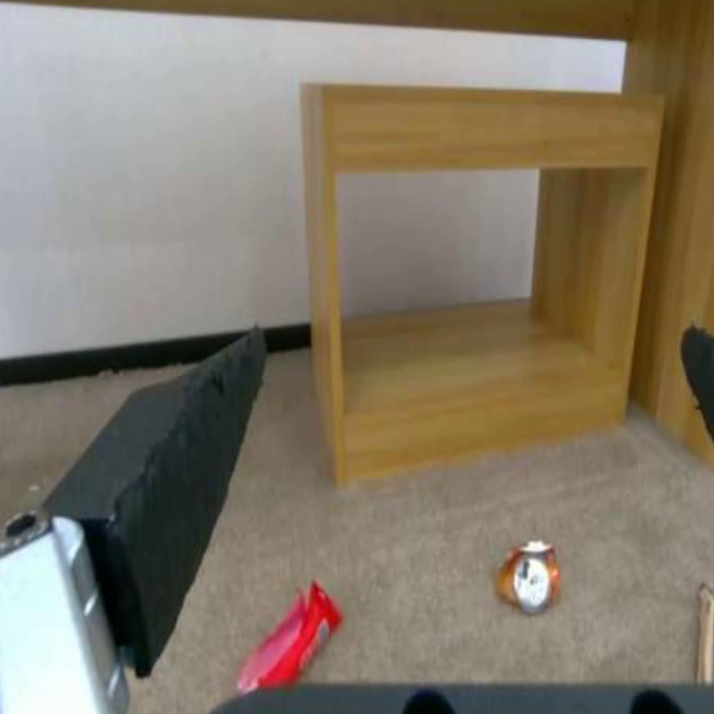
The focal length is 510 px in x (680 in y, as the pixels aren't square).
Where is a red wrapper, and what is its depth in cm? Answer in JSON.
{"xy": [292, 634], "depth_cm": 59.3}
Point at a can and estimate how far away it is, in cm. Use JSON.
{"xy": [530, 576], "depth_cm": 68.3}
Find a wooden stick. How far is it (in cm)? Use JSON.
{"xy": [707, 630], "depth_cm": 65.3}
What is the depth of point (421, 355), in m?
1.06
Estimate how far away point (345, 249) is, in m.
1.26
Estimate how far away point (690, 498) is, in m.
0.87
